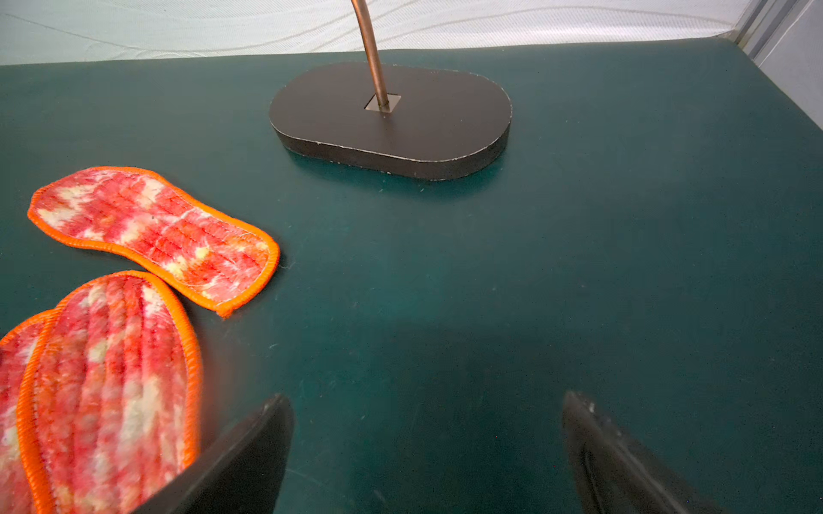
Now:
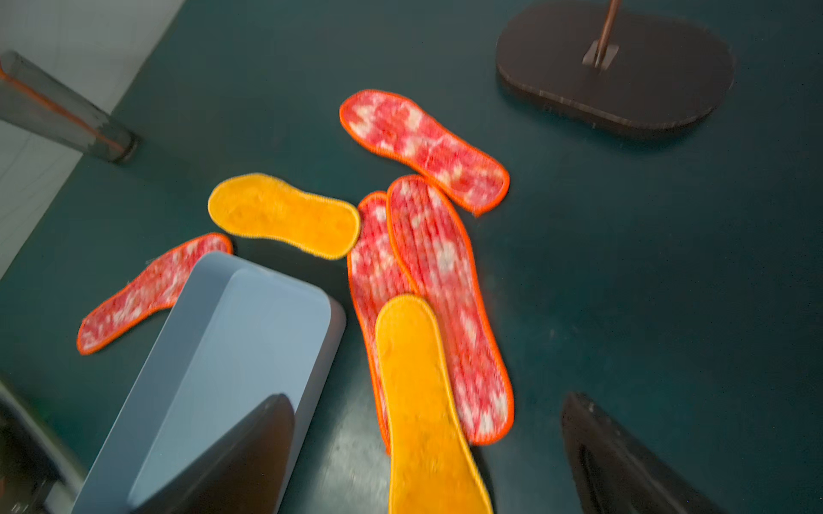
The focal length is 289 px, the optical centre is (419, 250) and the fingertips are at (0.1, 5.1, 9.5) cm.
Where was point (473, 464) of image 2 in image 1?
out of view
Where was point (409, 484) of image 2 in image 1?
out of view
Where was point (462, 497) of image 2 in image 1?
out of view
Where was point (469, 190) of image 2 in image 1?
[213, 279]
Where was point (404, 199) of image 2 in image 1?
[86, 314]
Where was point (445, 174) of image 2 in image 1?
[179, 262]
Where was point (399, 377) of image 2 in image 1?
out of view
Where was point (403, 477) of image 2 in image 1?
out of view
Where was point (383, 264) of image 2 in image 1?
[4, 459]
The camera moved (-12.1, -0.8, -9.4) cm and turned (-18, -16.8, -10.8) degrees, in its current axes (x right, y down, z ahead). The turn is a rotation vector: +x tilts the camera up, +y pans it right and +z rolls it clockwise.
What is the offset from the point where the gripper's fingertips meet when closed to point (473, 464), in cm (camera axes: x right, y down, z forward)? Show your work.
In image 1: out of view, so can't triangulate
Estimated depth: about 22.1 cm
Right of the camera: about 4.1 cm
Down from the camera: about 15.3 cm
Offset = (right, down, depth) - fingertips = (4.1, 15.3, 22.1) - (0.1, 5.1, 9.5) = (4.0, 10.2, 12.6) cm
Between the fingers? no
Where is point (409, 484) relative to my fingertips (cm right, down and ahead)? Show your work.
In image 1: out of view, so can't triangulate
Estimated depth: about 22.3 cm
Right of the camera: about -0.8 cm
Down from the camera: about 16.9 cm
Offset = (right, down, depth) - fingertips = (-0.8, 16.9, 22.3) - (0.1, 5.1, 9.5) = (-0.9, 11.8, 12.8) cm
Between the fingers? no
